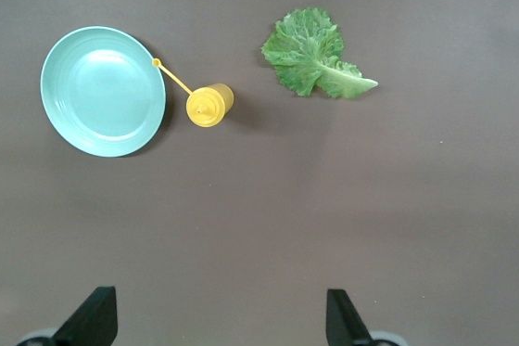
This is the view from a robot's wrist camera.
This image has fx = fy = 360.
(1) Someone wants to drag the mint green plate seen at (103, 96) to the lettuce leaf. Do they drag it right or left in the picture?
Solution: Right.
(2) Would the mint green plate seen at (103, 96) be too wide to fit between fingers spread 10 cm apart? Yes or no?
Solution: Yes.
